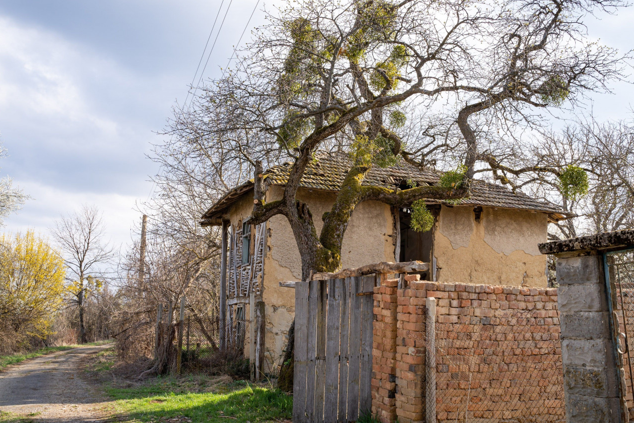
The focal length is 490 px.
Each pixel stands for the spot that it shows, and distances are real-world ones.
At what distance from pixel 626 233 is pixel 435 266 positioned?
35.3 feet

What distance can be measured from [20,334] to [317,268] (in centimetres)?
1946

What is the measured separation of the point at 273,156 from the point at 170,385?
5.89m

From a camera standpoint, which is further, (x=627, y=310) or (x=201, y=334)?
(x=201, y=334)

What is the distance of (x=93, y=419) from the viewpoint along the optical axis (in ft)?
27.8

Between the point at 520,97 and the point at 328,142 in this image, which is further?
the point at 328,142

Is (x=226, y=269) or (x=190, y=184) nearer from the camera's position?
(x=226, y=269)

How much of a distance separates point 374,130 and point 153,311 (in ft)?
30.5

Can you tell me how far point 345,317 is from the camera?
21.6 feet

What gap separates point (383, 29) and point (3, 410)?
33.2 ft

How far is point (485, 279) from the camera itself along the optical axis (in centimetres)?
1454

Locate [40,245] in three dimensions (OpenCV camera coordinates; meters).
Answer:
(-15.74, 1.96, 28.39)

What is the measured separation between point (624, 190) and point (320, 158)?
34.3 ft

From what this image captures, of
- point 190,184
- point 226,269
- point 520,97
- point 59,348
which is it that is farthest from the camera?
point 59,348

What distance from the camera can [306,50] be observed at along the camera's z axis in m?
9.77

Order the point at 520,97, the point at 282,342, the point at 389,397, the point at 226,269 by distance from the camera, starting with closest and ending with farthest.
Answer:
1. the point at 389,397
2. the point at 520,97
3. the point at 282,342
4. the point at 226,269

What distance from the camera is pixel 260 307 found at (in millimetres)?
12339

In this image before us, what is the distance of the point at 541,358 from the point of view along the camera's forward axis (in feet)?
20.5

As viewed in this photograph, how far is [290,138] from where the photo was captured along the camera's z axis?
11.2m

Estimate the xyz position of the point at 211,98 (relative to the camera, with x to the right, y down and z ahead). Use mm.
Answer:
(-2057, -2215, 9753)

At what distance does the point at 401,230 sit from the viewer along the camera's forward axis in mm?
15460

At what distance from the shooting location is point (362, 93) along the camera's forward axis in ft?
35.4

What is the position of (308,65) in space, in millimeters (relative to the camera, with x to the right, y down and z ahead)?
(-171, -2987, 10127)
